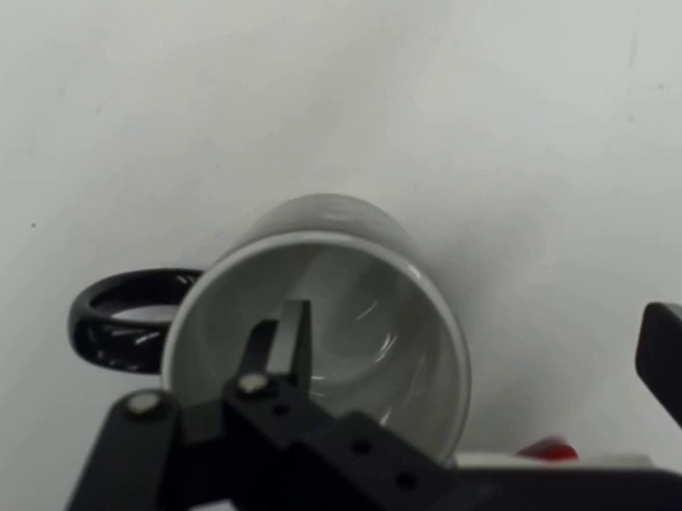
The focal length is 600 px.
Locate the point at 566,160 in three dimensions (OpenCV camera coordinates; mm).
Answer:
(93, -39, 245)

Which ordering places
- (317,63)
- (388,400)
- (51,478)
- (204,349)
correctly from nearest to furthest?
1. (204,349)
2. (388,400)
3. (317,63)
4. (51,478)

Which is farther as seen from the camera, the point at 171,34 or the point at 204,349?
the point at 171,34

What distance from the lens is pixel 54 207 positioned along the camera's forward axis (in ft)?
0.83

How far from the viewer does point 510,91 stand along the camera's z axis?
0.790ft

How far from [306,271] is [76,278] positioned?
0.10 m

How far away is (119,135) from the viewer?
24.6cm

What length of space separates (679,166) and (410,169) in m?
0.11

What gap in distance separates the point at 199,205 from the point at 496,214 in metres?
0.12

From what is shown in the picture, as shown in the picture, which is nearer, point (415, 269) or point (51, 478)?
point (415, 269)

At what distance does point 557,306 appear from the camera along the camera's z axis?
0.842 feet

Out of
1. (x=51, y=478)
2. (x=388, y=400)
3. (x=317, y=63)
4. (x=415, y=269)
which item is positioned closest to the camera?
(x=415, y=269)

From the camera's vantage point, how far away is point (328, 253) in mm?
250

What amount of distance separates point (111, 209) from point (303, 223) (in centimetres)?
11.8

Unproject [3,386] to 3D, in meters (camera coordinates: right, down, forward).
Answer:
(-0.144, 0.056, 0.265)

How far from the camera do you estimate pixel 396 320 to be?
25.3cm

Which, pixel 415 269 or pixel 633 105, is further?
pixel 633 105

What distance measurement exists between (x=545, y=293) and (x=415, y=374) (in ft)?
0.25

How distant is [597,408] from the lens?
0.870 feet

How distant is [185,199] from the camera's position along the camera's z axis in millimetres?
251

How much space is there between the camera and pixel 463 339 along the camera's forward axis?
6.22 inches

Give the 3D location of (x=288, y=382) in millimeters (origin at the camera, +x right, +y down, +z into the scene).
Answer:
(-11, 26, 123)

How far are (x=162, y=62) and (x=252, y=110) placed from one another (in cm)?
3.9
